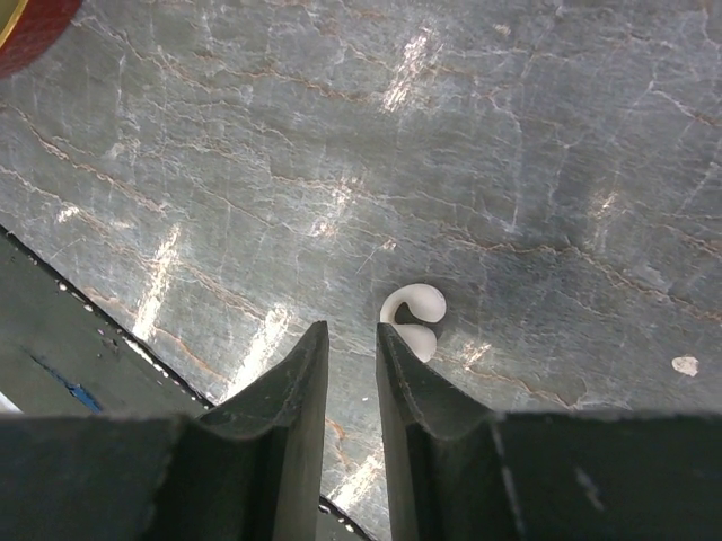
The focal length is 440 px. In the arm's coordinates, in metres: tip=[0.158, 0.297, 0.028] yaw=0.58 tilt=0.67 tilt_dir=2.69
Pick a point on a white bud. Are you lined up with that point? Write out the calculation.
White bud: pixel (426, 301)
Where the gripper would land if lowered straight down: (372, 312)
Gap right in the picture ≈ 0.021 m
Gap up in the picture ≈ 0.009 m
Picture right, in the arm's axes = (cos(yaw), sin(yaw)) = (cos(0.58), sin(0.58)) = (0.836, 0.548)
Picture up, in the arm's axes = (-sin(yaw), cos(yaw)) = (-0.548, 0.836)
Move = gap right * picture right + gap up * picture up = 0.021 * (0.836, 0.548) + 0.009 * (-0.548, 0.836) = (0.013, 0.019) m
New position = tip + move = (0.158, 0.297) + (0.013, 0.019) = (0.171, 0.316) m
Distance to move = sqrt(0.013^2 + 0.019^2) = 0.023 m
Lined up (within 0.02 m)? 0.023 >= 0.02, so no
